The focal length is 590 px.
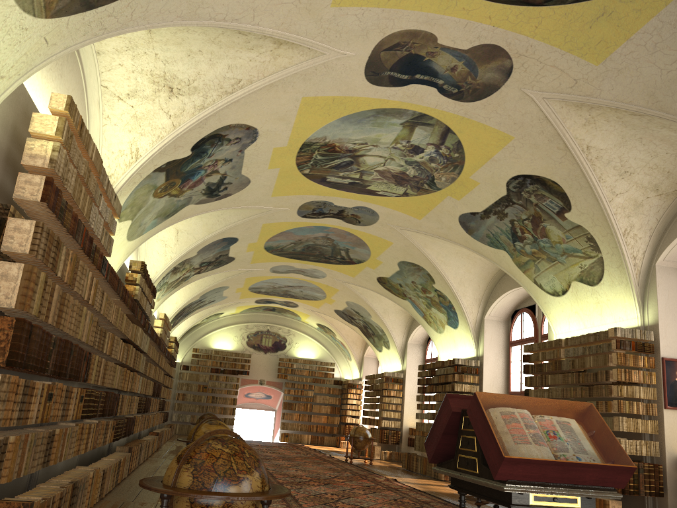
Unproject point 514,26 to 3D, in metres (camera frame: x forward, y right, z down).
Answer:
(8.74, 2.63, -3.56)

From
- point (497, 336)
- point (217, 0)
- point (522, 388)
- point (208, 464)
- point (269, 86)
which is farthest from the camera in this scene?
point (497, 336)

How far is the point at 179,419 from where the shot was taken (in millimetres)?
32782

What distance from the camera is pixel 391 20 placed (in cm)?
874

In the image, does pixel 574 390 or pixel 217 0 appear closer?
pixel 217 0

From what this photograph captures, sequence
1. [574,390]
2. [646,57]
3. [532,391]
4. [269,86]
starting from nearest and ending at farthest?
[646,57]
[269,86]
[574,390]
[532,391]

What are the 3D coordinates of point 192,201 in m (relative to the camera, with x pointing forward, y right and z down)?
(13.78, -3.44, -1.51)

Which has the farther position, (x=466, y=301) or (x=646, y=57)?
(x=466, y=301)

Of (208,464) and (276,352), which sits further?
(276,352)

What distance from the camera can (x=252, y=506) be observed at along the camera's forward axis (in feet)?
15.5

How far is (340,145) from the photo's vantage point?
1295 cm

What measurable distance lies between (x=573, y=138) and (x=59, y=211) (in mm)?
8733

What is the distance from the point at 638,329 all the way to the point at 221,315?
2624cm

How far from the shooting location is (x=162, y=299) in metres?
20.8

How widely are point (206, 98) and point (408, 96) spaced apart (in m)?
3.68

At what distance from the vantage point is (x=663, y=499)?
11132 millimetres

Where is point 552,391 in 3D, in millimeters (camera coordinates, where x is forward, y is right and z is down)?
(13556, 4946, 2901)

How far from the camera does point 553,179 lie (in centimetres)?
1208

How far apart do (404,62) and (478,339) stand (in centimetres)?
1216

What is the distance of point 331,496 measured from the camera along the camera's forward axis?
40.3 ft

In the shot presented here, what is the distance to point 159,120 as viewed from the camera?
9.97 meters

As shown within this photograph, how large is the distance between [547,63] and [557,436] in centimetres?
645

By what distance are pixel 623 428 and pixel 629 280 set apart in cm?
308
